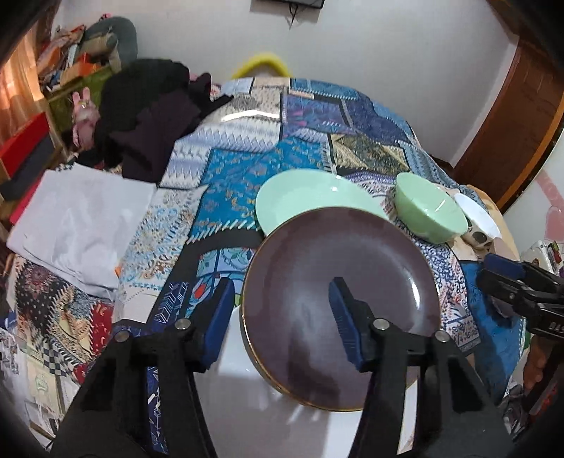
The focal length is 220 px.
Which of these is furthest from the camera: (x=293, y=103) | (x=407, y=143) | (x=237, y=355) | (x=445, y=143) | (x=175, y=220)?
(x=445, y=143)

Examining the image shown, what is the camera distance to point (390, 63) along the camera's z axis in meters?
1.081

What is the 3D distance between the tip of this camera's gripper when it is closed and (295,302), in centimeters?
4.8

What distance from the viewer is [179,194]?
36.6cm

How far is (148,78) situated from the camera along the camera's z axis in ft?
1.248

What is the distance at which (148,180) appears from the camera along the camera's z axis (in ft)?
1.279

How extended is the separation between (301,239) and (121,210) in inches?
15.33

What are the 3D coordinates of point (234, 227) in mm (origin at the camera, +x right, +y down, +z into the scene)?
(-55, -1, 246)

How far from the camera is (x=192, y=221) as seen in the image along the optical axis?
297 millimetres

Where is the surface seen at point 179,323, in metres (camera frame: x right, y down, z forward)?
(-0.040, 0.037, 0.071)

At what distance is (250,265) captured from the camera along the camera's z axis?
173 mm

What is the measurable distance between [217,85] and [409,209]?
0.818 meters

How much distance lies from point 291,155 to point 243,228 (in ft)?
0.692

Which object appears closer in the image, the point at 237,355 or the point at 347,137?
the point at 237,355

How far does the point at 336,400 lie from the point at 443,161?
2636 mm

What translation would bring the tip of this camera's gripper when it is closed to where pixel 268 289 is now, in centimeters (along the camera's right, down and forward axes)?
(-1.1, 1.4, 3.7)

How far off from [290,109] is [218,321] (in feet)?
2.077

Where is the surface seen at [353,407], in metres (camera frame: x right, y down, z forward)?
(0.052, 0.134, 0.113)

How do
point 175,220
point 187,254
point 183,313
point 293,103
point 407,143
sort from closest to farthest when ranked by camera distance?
point 183,313 → point 187,254 → point 175,220 → point 407,143 → point 293,103

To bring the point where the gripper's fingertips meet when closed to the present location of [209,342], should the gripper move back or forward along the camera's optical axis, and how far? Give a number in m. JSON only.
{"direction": "back", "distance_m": 0.062}

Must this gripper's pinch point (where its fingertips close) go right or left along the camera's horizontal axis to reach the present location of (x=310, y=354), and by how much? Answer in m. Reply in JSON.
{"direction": "right", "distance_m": 0.022}

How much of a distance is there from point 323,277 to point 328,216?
60mm

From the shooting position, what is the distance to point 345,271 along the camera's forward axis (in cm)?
19.5

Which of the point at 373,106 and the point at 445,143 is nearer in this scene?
the point at 373,106

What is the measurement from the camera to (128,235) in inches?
13.75

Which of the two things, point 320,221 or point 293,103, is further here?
point 293,103

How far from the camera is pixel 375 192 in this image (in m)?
0.327
